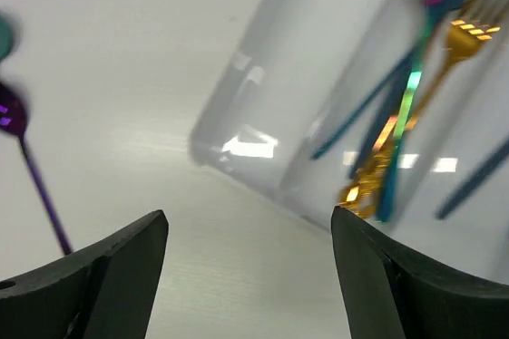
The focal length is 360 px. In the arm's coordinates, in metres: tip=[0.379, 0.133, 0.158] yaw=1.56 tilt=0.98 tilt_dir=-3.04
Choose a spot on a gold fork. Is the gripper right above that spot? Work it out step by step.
Gold fork: pixel (484, 9)
Spot straight below the gripper: (285, 211)
Error right in the image ≈ 0.146 m
Error up in the image ≈ 0.141 m
Image right, in the arm's axes = (cos(yaw), sin(yaw)) = (cos(1.56), sin(1.56)) = (0.011, 1.000)
Image up, in the arm's axes = (-sin(yaw), cos(yaw)) = (-1.000, 0.011)
Move = error right × image right + error up × image up = 0.146 × (0.011, 1.000) + 0.141 × (-1.000, 0.011) = (-0.139, 0.148) m
Goal = tip + move = (0.379, 0.133) + (-0.139, 0.148) = (0.240, 0.281) m
Length of the move = √((-0.139)² + 0.148²) = 0.203 m
Lined up (within 0.02 m)? 0.203 ≥ 0.02, so no
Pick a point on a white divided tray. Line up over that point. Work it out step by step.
White divided tray: pixel (338, 15)
Spot straight below the gripper: (285, 211)
Error right in the image ≈ 0.045 m
Error up in the image ≈ 0.146 m
Image right, in the arm's axes = (cos(yaw), sin(yaw)) = (cos(1.56), sin(1.56)) = (0.011, 1.000)
Image up, in the arm's axes = (-sin(yaw), cos(yaw)) = (-1.000, 0.011)
Move = error right × image right + error up × image up = 0.045 × (0.011, 1.000) + 0.146 × (-1.000, 0.011) = (-0.146, 0.047) m
Goal = tip + move = (0.379, 0.133) + (-0.146, 0.047) = (0.233, 0.180) m
Length of the move = √((-0.146)² + 0.047²) = 0.153 m
Lined up before the move (within 0.02 m)? 0.153 ≥ 0.02, so no
